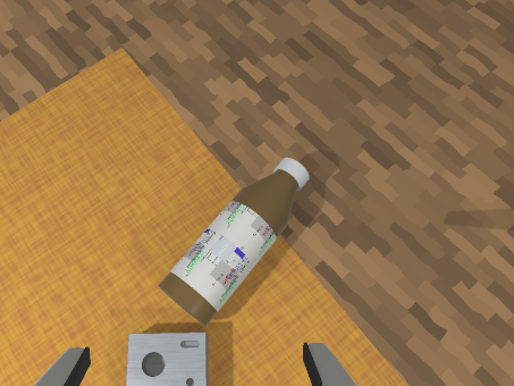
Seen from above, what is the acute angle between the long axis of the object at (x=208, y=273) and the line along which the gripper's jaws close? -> 50°
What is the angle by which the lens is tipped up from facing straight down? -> 24°
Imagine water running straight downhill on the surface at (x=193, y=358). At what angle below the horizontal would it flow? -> 0°
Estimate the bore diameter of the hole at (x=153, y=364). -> 0.019 m
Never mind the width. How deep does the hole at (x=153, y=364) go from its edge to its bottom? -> 0.017 m
